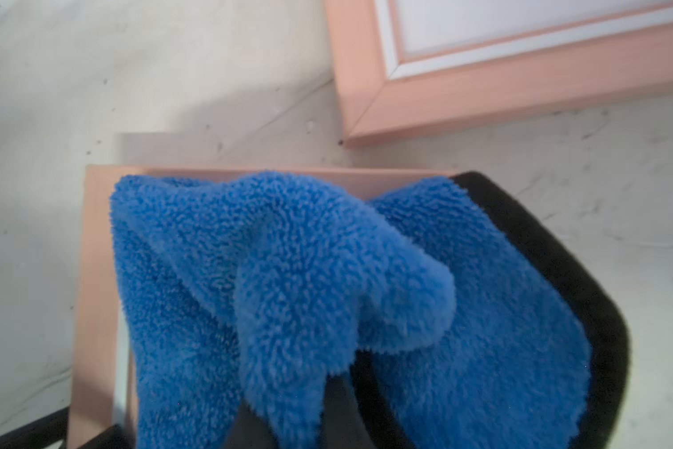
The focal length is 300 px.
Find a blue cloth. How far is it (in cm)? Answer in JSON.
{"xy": [273, 274], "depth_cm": 7.5}
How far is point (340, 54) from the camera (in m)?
0.103
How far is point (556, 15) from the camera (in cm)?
9.8
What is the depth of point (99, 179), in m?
0.129
